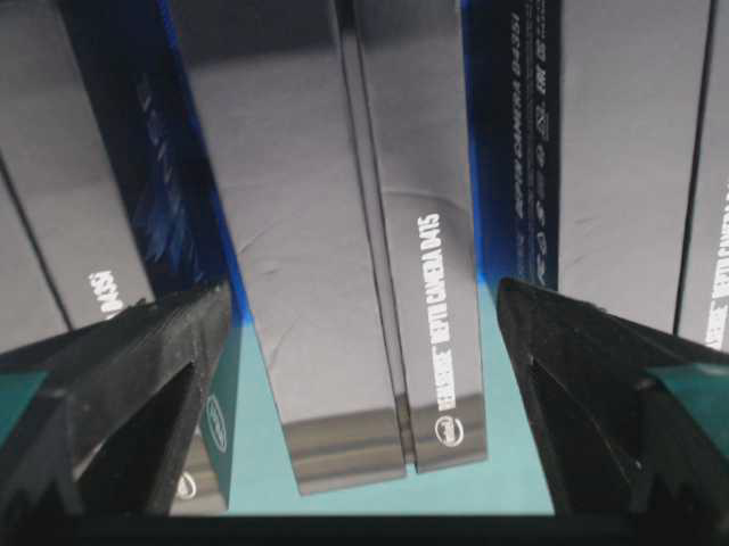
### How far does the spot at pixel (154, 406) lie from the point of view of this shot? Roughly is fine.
~139 mm

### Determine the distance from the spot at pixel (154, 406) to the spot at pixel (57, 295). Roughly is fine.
~46 mm

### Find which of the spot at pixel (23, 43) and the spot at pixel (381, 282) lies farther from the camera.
the spot at pixel (381, 282)

